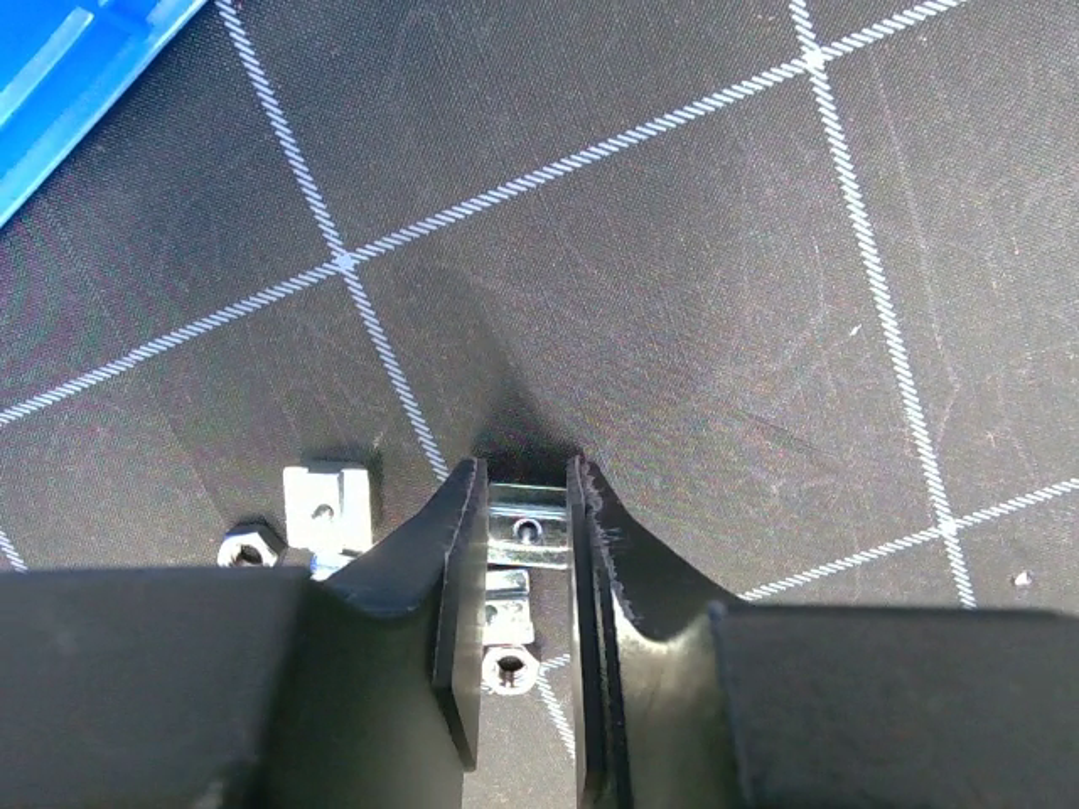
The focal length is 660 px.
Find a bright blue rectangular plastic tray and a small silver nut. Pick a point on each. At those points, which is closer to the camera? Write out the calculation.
Bright blue rectangular plastic tray: at (73, 54), depth ~ 11.6 cm
Small silver nut: at (253, 546), depth ~ 15.7 cm
Comparison: 11.6 < 15.7
Closer to the camera: bright blue rectangular plastic tray
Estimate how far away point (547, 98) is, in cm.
13.4
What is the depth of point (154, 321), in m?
0.147
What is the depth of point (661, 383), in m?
0.147
